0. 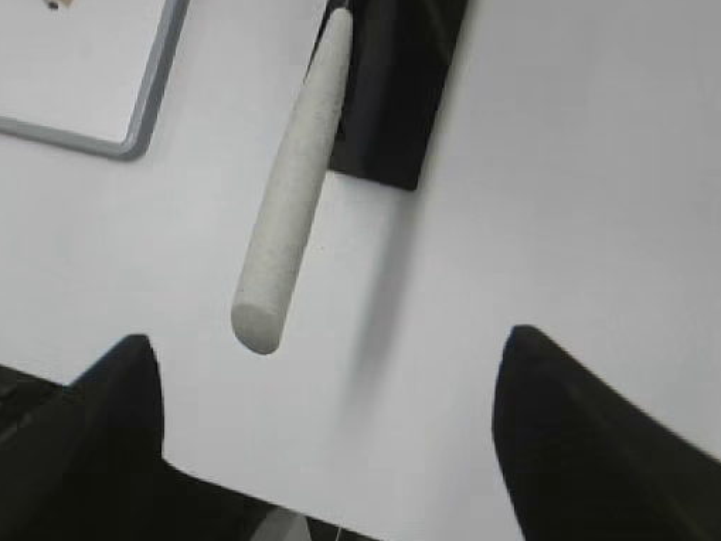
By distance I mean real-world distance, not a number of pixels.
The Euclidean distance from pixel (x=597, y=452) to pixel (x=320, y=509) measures 309 millimetres.
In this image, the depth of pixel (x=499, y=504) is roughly 368 millimetres.
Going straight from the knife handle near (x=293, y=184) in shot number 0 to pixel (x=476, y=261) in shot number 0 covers 163 millimetres.
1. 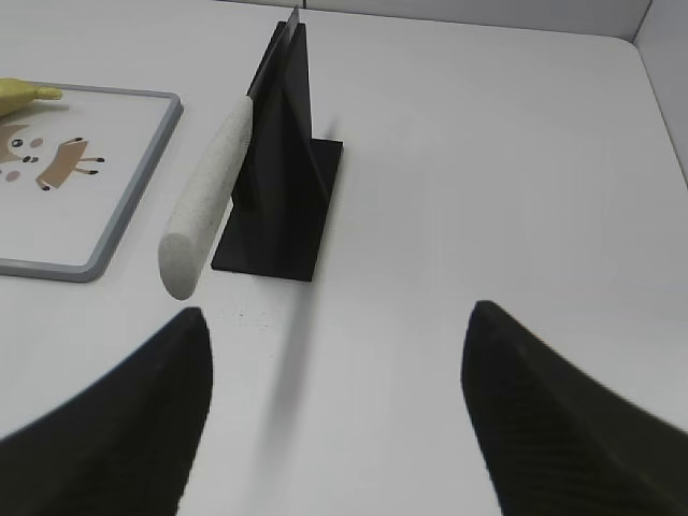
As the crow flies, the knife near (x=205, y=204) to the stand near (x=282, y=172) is 137 millimetres.
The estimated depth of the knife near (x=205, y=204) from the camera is 246 millimetres.
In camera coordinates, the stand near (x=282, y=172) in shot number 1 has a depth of 378 millimetres.
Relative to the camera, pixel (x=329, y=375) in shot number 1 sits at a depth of 345 millimetres.
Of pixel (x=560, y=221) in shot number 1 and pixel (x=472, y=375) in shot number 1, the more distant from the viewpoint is pixel (x=560, y=221) in shot number 1.
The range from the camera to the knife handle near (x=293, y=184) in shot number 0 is 242 millimetres.
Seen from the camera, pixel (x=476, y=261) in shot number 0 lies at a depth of 378 millimetres.
